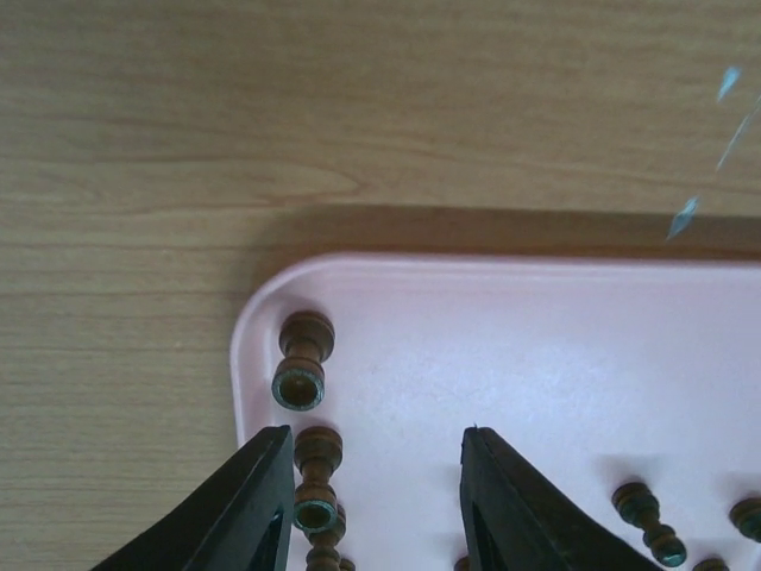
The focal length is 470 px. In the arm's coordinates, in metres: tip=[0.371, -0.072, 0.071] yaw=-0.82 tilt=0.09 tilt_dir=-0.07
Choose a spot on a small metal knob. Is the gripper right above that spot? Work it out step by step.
Small metal knob: at (307, 336)
Going straight down, the gripper lands at: (367, 332)
Gap right in the picture ≈ -0.018 m
Gap up in the picture ≈ 0.006 m
Picture right, in the arm's axes = (cos(yaw), sin(yaw)) = (cos(-0.82), sin(-0.82)) = (0.682, -0.731)
Picture up, in the arm's axes = (-sin(yaw), cos(yaw)) = (0.731, 0.682)
Move = gap right * picture right + gap up * picture up = -0.018 * (0.682, -0.731) + 0.006 * (0.731, 0.682) = (-0.008, 0.017) m
Goal = tip + move = (0.371, -0.072) + (-0.008, 0.017) = (0.363, -0.055) m
Distance to move = sqrt((-0.008)^2 + 0.017^2) = 0.019 m
Lined up (within 0.02 m)? 0.019 < 0.02, so yes
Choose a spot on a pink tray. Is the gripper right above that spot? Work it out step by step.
Pink tray: at (614, 369)
Going straight down, the gripper lands at: (367, 332)
Gap right in the picture ≈ 0.085 m
Gap up in the picture ≈ -0.016 m
Picture right, in the arm's axes = (cos(yaw), sin(yaw)) = (cos(-0.82), sin(-0.82)) = (0.682, -0.731)
Picture up, in the arm's axes = (-sin(yaw), cos(yaw)) = (0.731, 0.682)
Move = gap right * picture right + gap up * picture up = 0.085 * (0.682, -0.731) + (-0.016) * (0.731, 0.682) = (0.046, -0.073) m
Goal = tip + move = (0.371, -0.072) + (0.046, -0.073) = (0.417, -0.145) m
Distance to move = sqrt(0.046^2 + (-0.073)^2) = 0.086 m
Lined up (within 0.02 m)? 0.086 >= 0.02, so no
